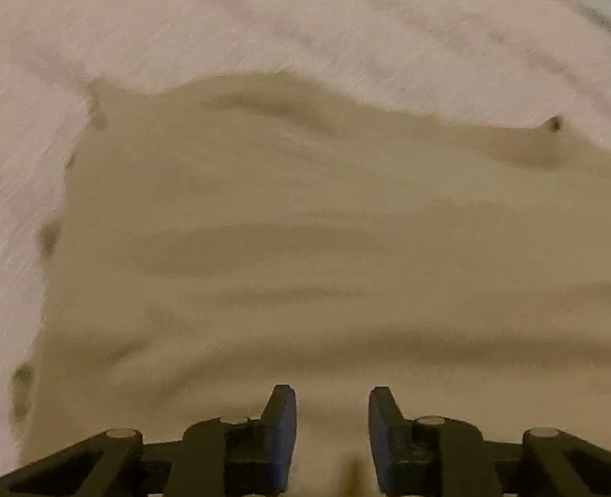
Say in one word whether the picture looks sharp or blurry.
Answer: Blurry
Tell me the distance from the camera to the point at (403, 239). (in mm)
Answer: 279 mm from the camera.
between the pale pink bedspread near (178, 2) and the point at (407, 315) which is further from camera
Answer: I think the pale pink bedspread near (178, 2).
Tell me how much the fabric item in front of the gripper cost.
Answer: Can't tell from the photo.
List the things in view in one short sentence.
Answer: A tan piece of cloth lies on a pale pinkish fabric surface, with two dark gripper fingers at the bottom.
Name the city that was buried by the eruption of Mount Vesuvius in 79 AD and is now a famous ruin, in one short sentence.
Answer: The city was Pompeii.
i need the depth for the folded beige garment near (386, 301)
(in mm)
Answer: It's 257 mm away.
